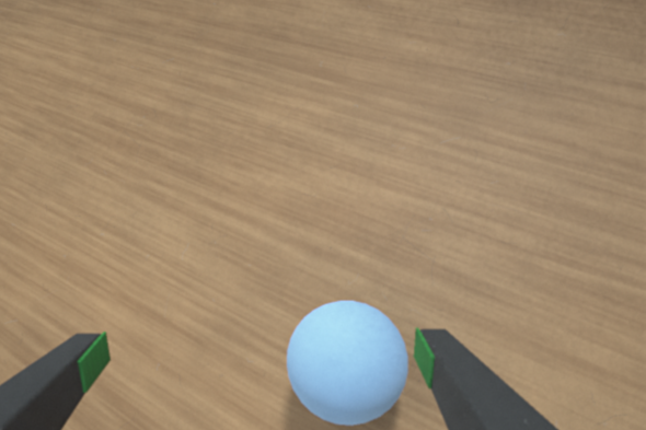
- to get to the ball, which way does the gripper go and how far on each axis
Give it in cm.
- right: 2.4cm, down: 1.3cm and forward: 1.3cm
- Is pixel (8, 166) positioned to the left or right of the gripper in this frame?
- left
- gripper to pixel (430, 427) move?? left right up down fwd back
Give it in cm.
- right: 5.5cm, down: 4.8cm and forward: 2.7cm
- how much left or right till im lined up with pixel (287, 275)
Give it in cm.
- right: 0.5cm
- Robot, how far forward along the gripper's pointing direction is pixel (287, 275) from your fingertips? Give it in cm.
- about 7.3cm
